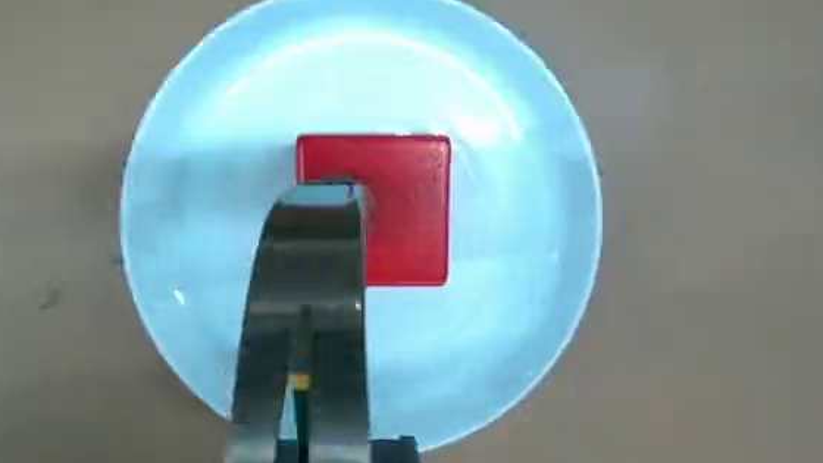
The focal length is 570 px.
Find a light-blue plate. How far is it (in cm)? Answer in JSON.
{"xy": [523, 235], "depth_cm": 23.5}
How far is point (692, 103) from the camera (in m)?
0.230
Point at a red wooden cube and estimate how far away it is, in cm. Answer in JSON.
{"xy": [404, 215], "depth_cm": 18.5}
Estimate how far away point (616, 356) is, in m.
0.253
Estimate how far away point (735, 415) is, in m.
0.261
